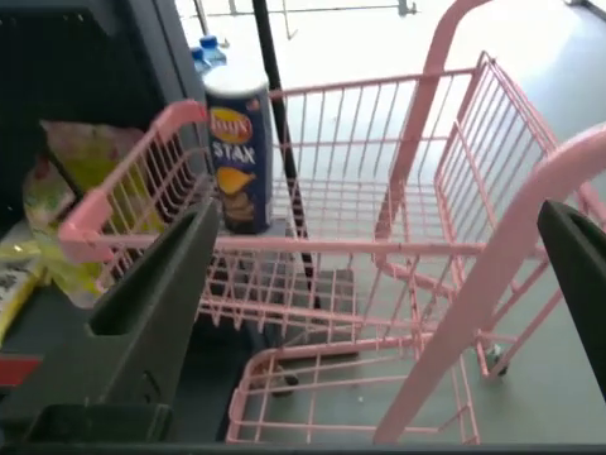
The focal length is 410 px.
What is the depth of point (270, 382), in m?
0.995
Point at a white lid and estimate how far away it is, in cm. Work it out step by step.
Position in the image: (235, 81)
Opposite edges: (203, 80), (268, 80)
Size in the image = 268 - 203 = 65 px
Actual size ~ 6.7 cm
Distance = focal length * actual size / size in the image = 410 * 6.7 / 65 = 42.3 cm
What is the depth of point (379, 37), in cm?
320.1
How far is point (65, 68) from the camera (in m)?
0.564
